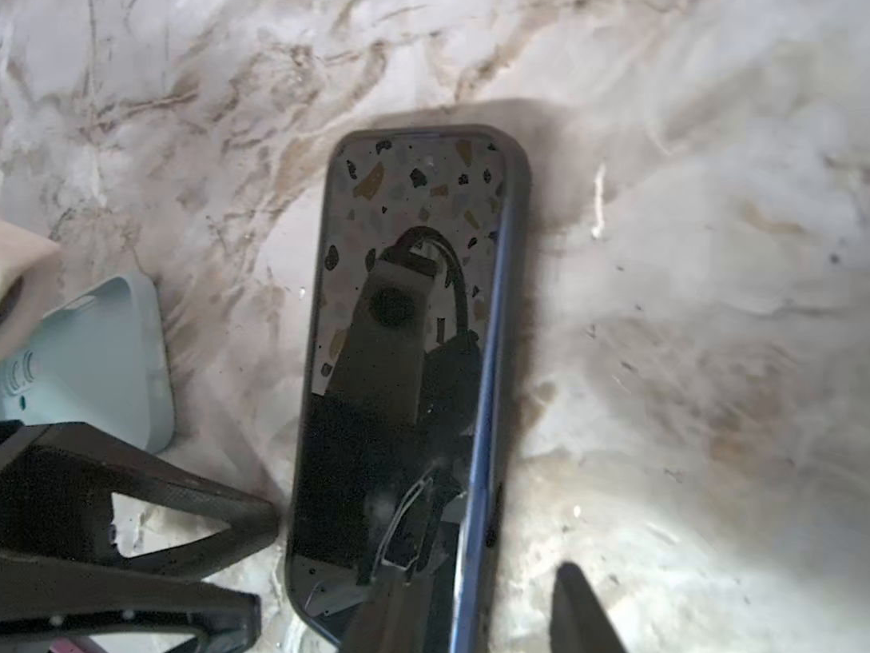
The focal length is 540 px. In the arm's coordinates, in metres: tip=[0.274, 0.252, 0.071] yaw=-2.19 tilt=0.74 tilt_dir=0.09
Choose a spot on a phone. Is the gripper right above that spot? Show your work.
Phone: pixel (423, 213)
Where the gripper would land: (581, 503)
Error right in the picture ≈ -0.041 m
Error up in the picture ≈ 0.075 m
Picture right, in the arm's axes = (cos(yaw), sin(yaw)) = (cos(-2.19), sin(-2.19)) = (-0.580, -0.814)
Picture up, in the arm's axes = (-sin(yaw), cos(yaw)) = (0.814, -0.580)
Move = error right · picture right + error up · picture up = -0.041 · (-0.580, -0.814) + 0.075 · (0.814, -0.580) = (0.085, -0.010) m
New position = tip + move = (0.274, 0.252) + (0.085, -0.010) = (0.359, 0.242) m
Length of the move = √(0.085² + (-0.010)²) = 0.086 m
Lined up (within 0.02 m)? 0.086 ≥ 0.02, so no
